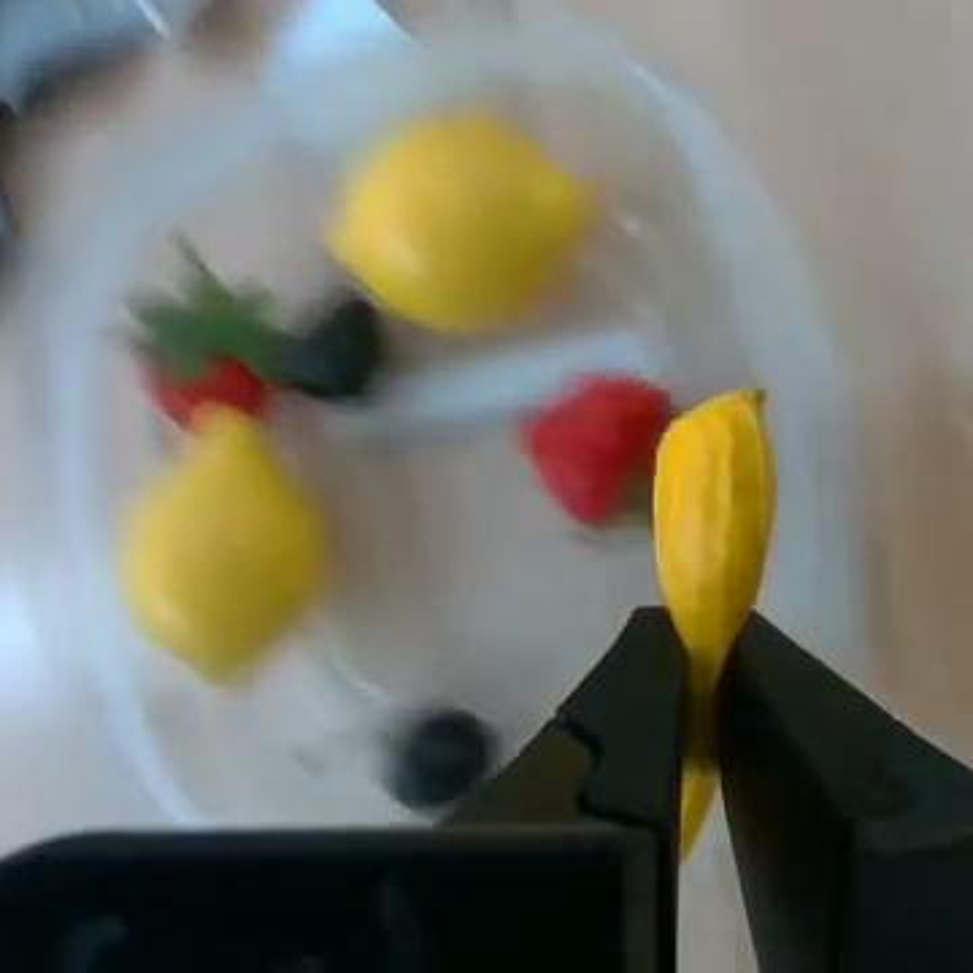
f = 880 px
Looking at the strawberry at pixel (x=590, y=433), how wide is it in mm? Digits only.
35

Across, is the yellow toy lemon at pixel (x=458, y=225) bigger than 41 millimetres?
Yes.

